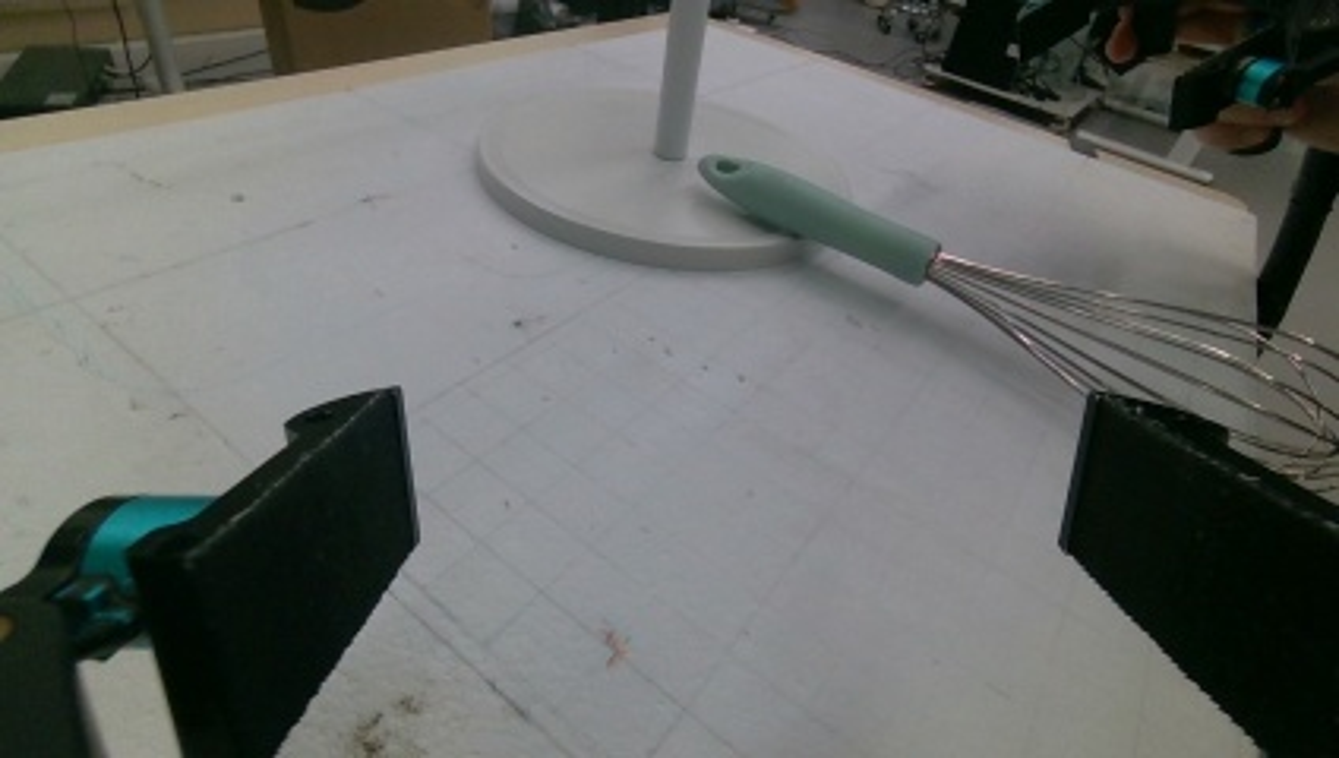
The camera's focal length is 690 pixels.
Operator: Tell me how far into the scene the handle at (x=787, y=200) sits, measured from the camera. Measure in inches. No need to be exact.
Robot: 13 in, roughly.
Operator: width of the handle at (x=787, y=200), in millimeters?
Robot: About 23 mm, judging by the image.
